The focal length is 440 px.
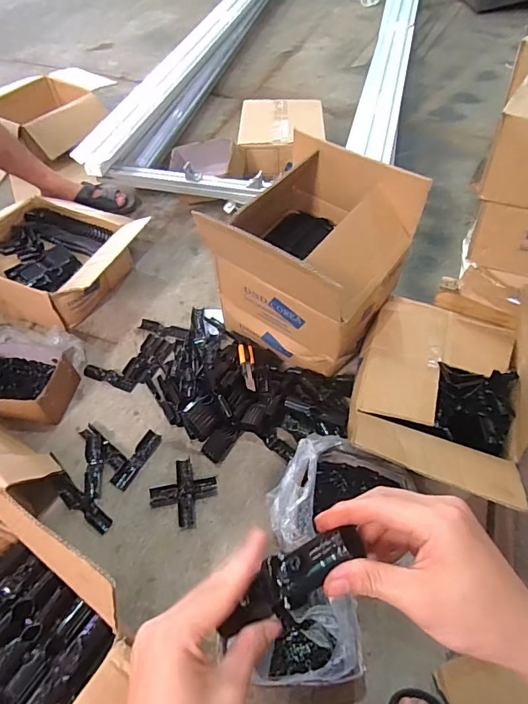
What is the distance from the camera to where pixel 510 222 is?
74.2cm

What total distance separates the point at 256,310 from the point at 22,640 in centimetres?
66.7

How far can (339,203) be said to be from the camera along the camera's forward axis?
36.75 inches

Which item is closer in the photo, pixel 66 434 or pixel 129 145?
pixel 66 434

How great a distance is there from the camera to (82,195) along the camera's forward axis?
137.4 cm

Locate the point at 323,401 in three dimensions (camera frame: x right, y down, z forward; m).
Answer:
(0.129, 0.107, 0.953)

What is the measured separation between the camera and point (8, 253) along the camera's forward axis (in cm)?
119.6

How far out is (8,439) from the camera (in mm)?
878

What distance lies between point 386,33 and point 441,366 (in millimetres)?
1562

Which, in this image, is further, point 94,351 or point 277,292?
point 94,351

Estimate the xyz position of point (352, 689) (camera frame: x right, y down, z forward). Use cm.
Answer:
(13.3, 51.0, 66.9)

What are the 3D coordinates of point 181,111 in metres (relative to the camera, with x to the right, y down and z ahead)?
(-0.299, -0.876, 1.611)

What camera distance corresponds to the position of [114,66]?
81.46 inches

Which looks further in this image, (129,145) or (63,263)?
(129,145)

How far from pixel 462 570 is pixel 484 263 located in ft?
2.28

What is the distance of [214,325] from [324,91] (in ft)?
4.61

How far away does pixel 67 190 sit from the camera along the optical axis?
4.471ft

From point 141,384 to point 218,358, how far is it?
7.25 inches

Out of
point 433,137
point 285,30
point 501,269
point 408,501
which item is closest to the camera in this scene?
point 408,501

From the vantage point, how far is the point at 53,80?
1728 mm

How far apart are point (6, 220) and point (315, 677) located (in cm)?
129.3

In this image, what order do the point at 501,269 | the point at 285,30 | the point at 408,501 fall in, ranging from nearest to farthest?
the point at 408,501 < the point at 501,269 < the point at 285,30

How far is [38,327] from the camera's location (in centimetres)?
113.4
